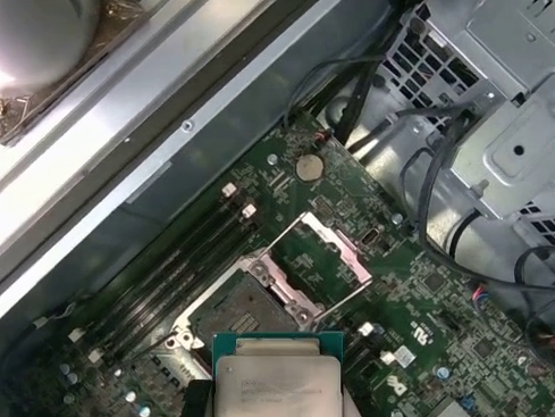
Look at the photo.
Input: Give me the range from the camera to the spot at pixel 65,86. No need to be exact.
Output: Approx. 35 cm.
Input: Now find how far the spot at pixel 65,86 is from the spot at pixel 373,40. No need to be exact.
Output: Approx. 24 cm.
Input: depth of the spot at pixel 186,67
No need to be exact.
Output: Approx. 36 cm.
